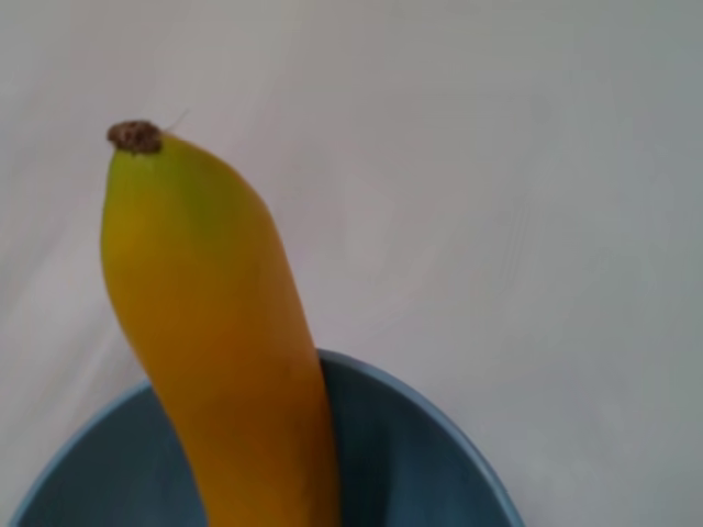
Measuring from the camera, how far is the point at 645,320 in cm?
27.3

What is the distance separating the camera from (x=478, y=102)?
0.344m

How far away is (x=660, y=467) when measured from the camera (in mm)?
245

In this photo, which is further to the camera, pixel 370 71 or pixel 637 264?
pixel 370 71

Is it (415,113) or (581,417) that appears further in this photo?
(415,113)

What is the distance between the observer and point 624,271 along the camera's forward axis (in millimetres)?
284

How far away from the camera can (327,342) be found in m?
0.297

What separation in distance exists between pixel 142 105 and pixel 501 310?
245 millimetres

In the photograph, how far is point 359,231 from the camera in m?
0.322

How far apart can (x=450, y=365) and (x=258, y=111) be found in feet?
0.607

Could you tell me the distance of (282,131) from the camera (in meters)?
0.362

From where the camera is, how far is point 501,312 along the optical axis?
0.288 meters

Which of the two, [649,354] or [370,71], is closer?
[649,354]

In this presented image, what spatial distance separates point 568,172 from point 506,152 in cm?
3.1

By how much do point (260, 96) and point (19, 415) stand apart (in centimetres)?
20.5

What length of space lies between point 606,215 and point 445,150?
0.084m

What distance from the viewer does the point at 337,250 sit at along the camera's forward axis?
0.319 metres

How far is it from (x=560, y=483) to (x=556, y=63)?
21.1 cm

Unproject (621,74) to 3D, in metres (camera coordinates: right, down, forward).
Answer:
(0.130, -0.095, 0.334)

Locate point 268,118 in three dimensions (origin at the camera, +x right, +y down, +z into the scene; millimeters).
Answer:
(-50, -82, 369)

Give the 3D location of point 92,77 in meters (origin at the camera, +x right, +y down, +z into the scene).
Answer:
(-0.164, -0.116, 0.414)
